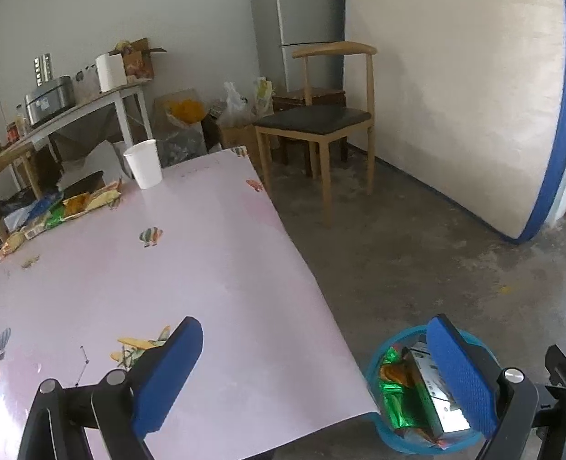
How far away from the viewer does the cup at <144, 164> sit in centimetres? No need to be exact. 50
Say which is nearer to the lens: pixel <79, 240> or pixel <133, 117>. pixel <79, 240>
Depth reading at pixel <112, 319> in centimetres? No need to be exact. 24
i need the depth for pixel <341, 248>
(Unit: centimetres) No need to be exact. 102
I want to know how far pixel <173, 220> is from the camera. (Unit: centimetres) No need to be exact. 39
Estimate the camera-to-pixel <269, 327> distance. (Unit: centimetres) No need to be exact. 22
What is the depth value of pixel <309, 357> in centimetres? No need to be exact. 19
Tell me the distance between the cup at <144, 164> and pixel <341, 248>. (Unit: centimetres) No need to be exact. 75
